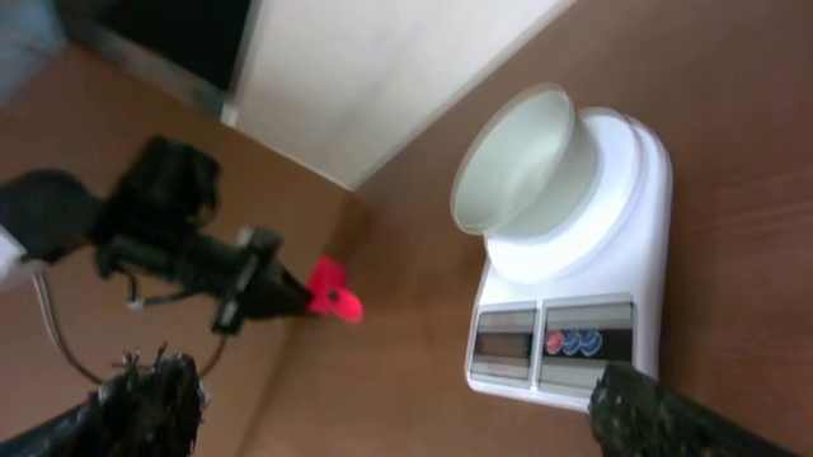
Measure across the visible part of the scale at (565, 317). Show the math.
Real size ≈ 21.3 cm
Opposite edges: (555, 405), (604, 108)
Size in the image = √((604 − 555)² + (405 − 108)²) = 301 px
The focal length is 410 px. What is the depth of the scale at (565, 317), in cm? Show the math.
Depth = focal length × real size ÷ size in the image = 410 × 21.3 ÷ 301 = 29.0 cm
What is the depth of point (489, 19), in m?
0.611
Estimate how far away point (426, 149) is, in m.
0.764
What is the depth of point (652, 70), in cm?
34.5
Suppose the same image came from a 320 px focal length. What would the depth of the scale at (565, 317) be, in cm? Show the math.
Depth = focal length × real size ÷ size in the image = 320 × 21.3 ÷ 301 = 22.6 cm
